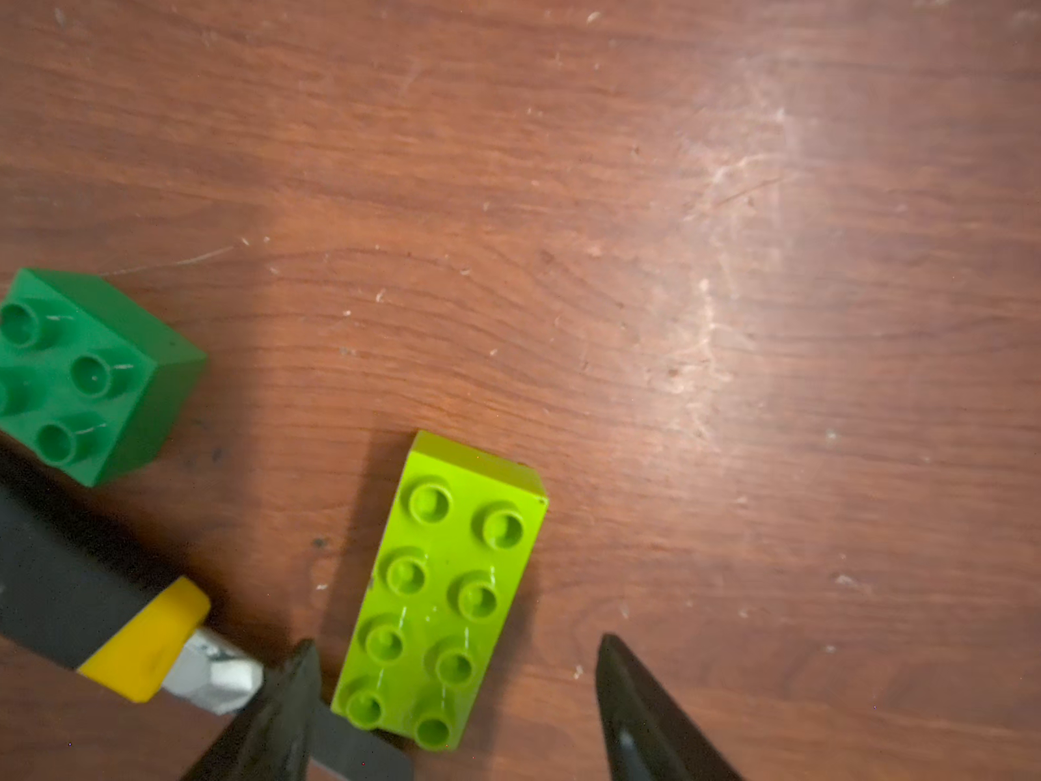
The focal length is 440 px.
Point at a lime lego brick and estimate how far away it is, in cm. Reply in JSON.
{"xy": [469, 500], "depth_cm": 9.4}
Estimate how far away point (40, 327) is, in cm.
8.6
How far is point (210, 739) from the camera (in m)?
0.132
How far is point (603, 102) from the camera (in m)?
0.099
